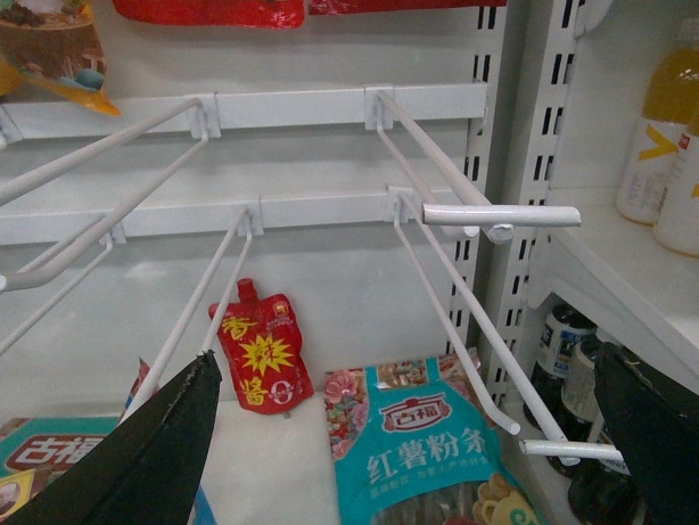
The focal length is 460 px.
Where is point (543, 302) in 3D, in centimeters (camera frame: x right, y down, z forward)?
(22.4, 4.6, 51.9)

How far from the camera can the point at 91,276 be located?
48.3cm

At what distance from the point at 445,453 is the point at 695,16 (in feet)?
1.545

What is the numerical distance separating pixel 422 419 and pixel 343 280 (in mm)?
175

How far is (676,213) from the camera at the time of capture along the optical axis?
15.34 inches

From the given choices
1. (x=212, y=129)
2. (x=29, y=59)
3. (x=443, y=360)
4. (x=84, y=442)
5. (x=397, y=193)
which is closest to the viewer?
(x=29, y=59)

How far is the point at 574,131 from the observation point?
46.2cm

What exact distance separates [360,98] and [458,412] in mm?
338

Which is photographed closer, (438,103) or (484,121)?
(438,103)

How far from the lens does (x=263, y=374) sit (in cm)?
53.6

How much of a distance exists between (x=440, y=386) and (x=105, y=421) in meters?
0.386

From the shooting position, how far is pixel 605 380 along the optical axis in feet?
0.311

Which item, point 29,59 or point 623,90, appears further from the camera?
point 623,90

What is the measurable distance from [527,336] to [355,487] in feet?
0.962

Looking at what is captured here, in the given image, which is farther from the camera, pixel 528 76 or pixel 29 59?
pixel 528 76

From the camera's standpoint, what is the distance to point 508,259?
0.540 meters

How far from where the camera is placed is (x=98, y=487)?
0.209 feet

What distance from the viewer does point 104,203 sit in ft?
1.424

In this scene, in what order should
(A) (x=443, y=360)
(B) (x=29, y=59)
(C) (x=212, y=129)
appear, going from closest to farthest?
(B) (x=29, y=59) → (C) (x=212, y=129) → (A) (x=443, y=360)

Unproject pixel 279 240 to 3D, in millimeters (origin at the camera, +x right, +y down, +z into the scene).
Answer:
(-73, -22, 481)

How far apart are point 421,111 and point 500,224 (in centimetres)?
29.2

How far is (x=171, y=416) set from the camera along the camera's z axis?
0.256ft

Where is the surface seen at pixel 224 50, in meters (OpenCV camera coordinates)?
(-0.103, -0.177, 0.386)
